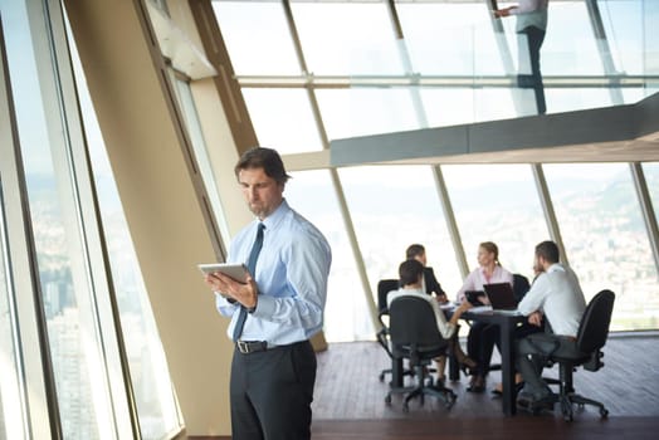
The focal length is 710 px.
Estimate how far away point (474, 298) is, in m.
6.557
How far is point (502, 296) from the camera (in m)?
6.176
